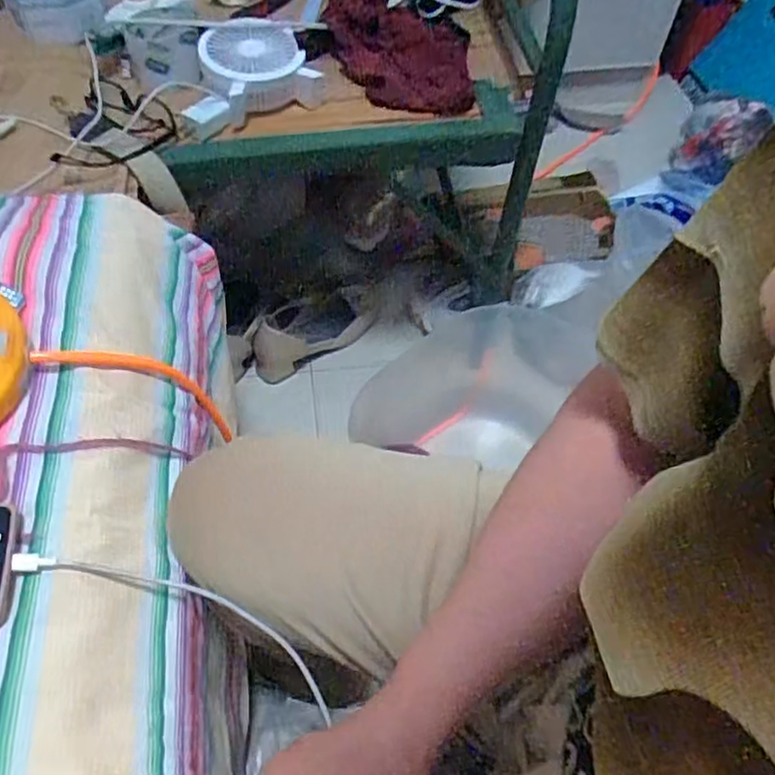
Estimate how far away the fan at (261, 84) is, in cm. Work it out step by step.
Endpoints: (200, 77), (323, 77)
True span: about 14.0 cm
Apparent span = 323 - 200 = 123 px
Focal length: about 660 px
Depth = focal length * true span / apparent span = 660 * 14.0 / 123 = 75.1 cm
